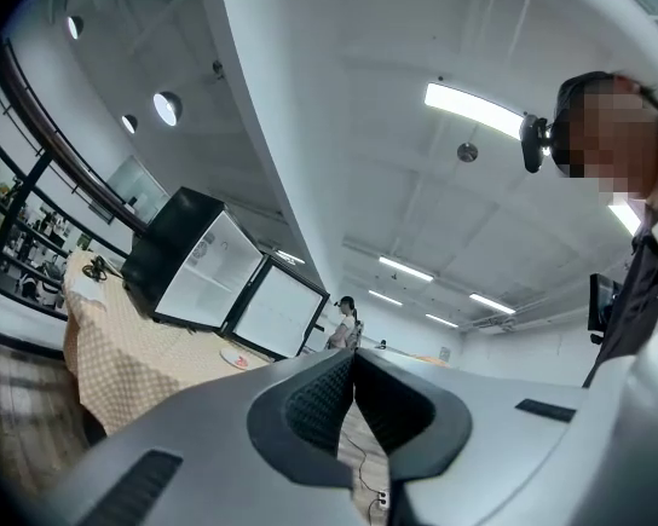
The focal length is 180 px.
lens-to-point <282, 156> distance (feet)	5.9
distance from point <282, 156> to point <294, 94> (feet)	2.2
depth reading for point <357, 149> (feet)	9.0
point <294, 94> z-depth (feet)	4.9
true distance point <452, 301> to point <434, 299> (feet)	2.0
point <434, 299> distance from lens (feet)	18.4
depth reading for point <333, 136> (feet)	8.0
